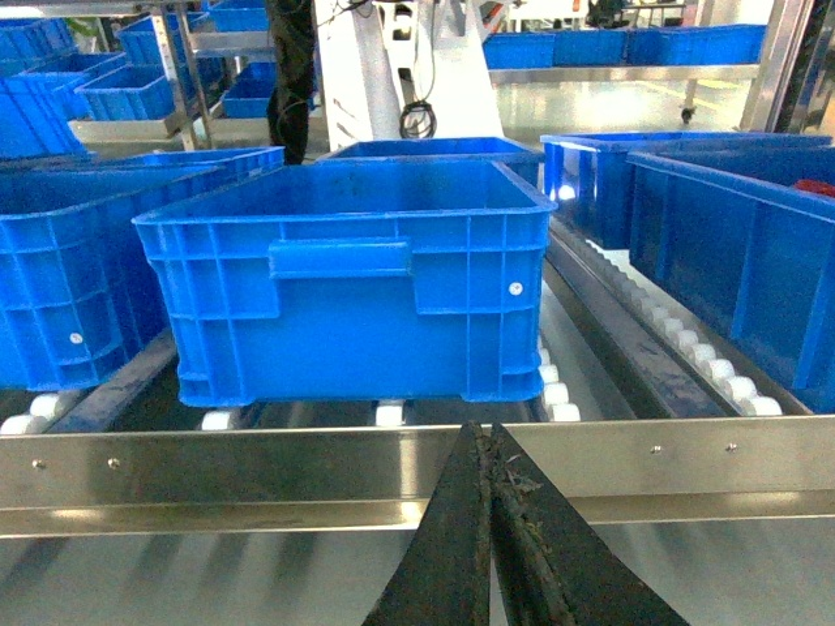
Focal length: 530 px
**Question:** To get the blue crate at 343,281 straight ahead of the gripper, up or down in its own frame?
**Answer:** down

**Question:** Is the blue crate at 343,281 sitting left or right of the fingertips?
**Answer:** left

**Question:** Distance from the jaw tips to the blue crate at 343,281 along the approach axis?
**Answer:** 28.4 cm

